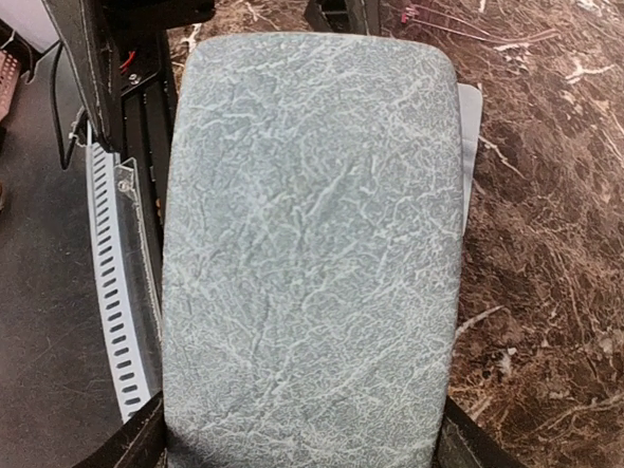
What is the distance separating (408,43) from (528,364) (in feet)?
0.716

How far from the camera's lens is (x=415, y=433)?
0.069 m

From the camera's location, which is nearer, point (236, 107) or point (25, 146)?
point (236, 107)

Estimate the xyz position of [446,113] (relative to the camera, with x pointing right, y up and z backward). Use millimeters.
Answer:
(30, 26, -72)

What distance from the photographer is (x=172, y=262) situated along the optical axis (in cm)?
7.3

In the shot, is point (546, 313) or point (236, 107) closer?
point (236, 107)

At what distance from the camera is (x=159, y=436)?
7.3 centimetres

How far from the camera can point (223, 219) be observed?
0.073m

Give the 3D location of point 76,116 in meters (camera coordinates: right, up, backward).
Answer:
(-0.304, 0.152, -0.384)

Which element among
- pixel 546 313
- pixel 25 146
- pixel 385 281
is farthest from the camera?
pixel 25 146

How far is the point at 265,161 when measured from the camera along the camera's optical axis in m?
0.073

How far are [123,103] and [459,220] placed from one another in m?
0.413

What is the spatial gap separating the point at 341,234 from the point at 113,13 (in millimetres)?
143

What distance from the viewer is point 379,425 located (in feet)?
0.226

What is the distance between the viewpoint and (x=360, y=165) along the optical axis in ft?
0.237

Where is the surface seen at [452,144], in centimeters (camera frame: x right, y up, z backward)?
(3.0, 1.9, -7.2)

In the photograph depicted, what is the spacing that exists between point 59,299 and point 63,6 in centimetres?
31.8

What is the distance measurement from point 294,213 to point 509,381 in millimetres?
211

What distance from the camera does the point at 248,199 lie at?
0.238 feet

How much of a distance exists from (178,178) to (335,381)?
54 mm

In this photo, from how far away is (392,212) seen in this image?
0.235 ft

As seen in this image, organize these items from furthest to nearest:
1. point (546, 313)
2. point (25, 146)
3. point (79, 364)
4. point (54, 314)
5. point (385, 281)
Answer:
1. point (25, 146)
2. point (54, 314)
3. point (79, 364)
4. point (546, 313)
5. point (385, 281)

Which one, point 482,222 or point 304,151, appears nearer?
point 304,151
